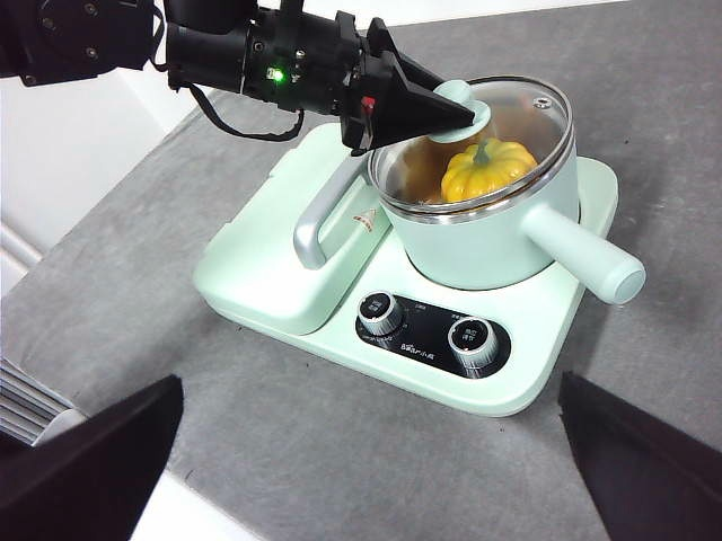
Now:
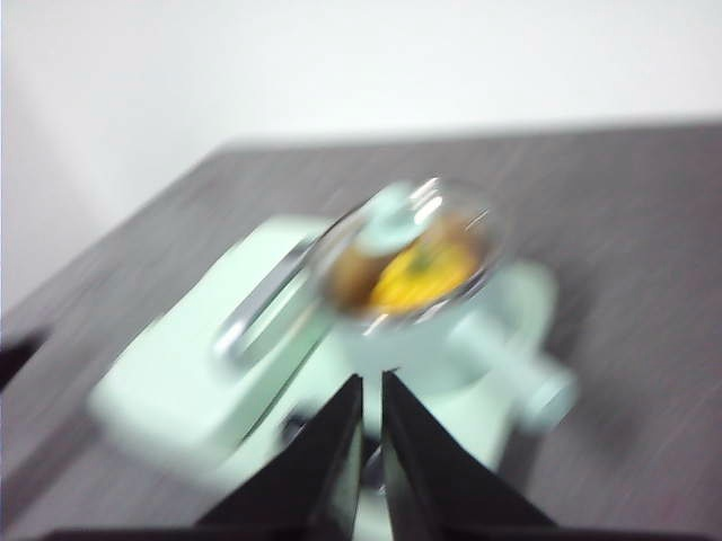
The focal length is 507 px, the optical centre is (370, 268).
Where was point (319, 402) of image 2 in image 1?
[390, 293]
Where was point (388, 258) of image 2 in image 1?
[453, 153]
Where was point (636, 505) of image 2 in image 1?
[696, 379]
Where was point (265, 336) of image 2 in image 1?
[337, 233]
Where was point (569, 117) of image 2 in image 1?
out of view
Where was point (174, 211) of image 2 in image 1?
[225, 116]
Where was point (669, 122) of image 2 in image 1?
out of view
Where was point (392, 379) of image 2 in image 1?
on the gripper
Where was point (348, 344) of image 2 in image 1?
[418, 237]
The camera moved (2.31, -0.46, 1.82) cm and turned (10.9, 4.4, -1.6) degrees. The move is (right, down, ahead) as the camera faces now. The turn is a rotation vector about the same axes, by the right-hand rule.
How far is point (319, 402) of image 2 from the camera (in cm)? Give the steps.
In image 1: (390, 293)
Lens distortion: small
Without the rotation = (390, 293) rotated by (-10.9, -4.4, 1.6) degrees = (349, 392)
Parallax in x = 349 - 319 = 30 px
Pixels from centre = 349 - 370 = -21 px
Depth = (focal length · move right - pixels from centre · move ahead) / parallax = (507 · 2.31 - (-21) · 1.82) / 30 = (1171.17 - (-38.22)) / 30 = 1209.39 / 30 = 40.3 cm
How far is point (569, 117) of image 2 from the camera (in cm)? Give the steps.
In image 1: out of view, so can't triangulate
Depth by eye ≈ 74.7 cm
